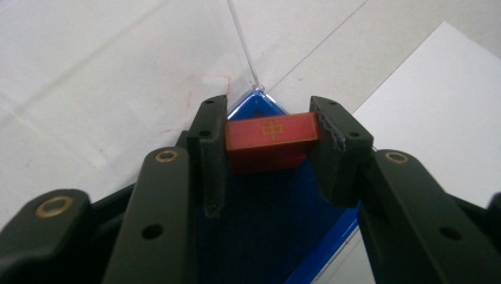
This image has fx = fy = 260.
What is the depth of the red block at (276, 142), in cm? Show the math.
True size ≈ 3.5 cm
Edges: (227, 149), (318, 137)
Size in the image = √((318 - 227)² + (149 - 137)²) = 92 px
Distance = focal length × true size / size in the image = 260 × 3.5 / 92 = 9.9 cm
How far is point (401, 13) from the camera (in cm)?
17.1
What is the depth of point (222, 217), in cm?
12.1
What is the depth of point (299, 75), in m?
0.157
